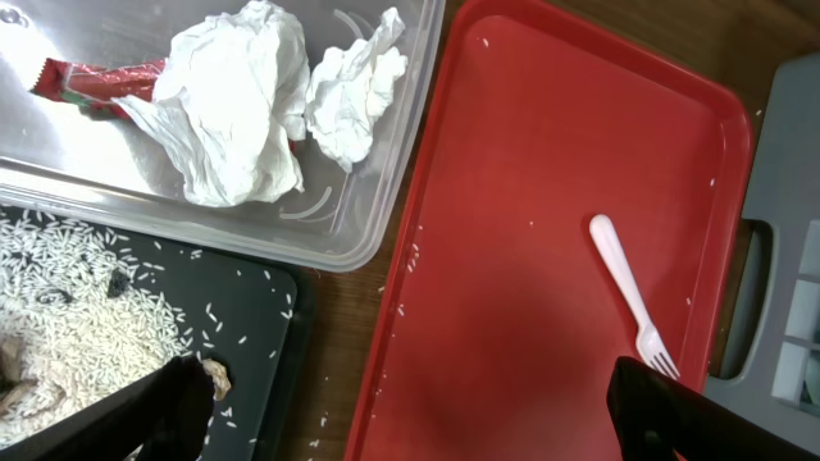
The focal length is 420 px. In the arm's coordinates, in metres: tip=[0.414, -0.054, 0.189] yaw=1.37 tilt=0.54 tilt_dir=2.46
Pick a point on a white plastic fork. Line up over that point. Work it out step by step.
White plastic fork: pixel (650, 346)
Spot straight below the gripper: (331, 284)
Offset right in the image ≈ 0.269 m
Offset up in the image ≈ -0.058 m
Image right, in the arm's axes = (cos(yaw), sin(yaw)) = (cos(1.37), sin(1.37)) = (0.199, 0.980)
Image up, in the arm's axes = (-sin(yaw), cos(yaw)) = (-0.980, 0.199)
Move = offset right · image right + offset up · image up = 0.269 · (0.199, 0.980) + (-0.058) · (-0.980, 0.199) = (0.110, 0.252) m
Goal = tip + move = (0.414, -0.054) + (0.110, 0.252) = (0.524, 0.198) m
Length of the move = √(0.110² + 0.252²) = 0.275 m
Lined up before the move (within 0.02 m)? 0.275 ≥ 0.02, so no
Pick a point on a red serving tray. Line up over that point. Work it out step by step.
Red serving tray: pixel (582, 129)
Spot straight below the gripper: (331, 284)
Offset right in the image ≈ 0.199 m
Offset up in the image ≈ 0.122 m
Image right, in the arm's axes = (cos(yaw), sin(yaw)) = (cos(1.37), sin(1.37)) = (0.199, 0.980)
Image up, in the arm's axes = (-sin(yaw), cos(yaw)) = (-0.980, 0.199)
Move = offset right · image right + offset up · image up = 0.199 · (0.199, 0.980) + 0.122 · (-0.980, 0.199) = (-0.080, 0.219) m
Goal = tip + move = (0.414, -0.054) + (-0.080, 0.219) = (0.334, 0.165) m
Length of the move = √((-0.080)² + 0.219²) = 0.233 m
Lined up before the move (within 0.02 m)? 0.233 ≥ 0.02, so no
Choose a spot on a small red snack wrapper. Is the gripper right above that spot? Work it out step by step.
Small red snack wrapper: pixel (83, 85)
Spot straight below the gripper: (331, 284)
Offset right in the image ≈ -0.138 m
Offset up in the image ≈ 0.114 m
Image right, in the arm's axes = (cos(yaw), sin(yaw)) = (cos(1.37), sin(1.37)) = (0.199, 0.980)
Image up, in the arm's axes = (-sin(yaw), cos(yaw)) = (-0.980, 0.199)
Move = offset right · image right + offset up · image up = -0.138 · (0.199, 0.980) + 0.114 · (-0.980, 0.199) = (-0.139, -0.113) m
Goal = tip + move = (0.414, -0.054) + (-0.139, -0.113) = (0.275, -0.167) m
Length of the move = √((-0.139)² + (-0.113)²) = 0.179 m
Lined up (within 0.02 m)? 0.179 ≥ 0.02, so no
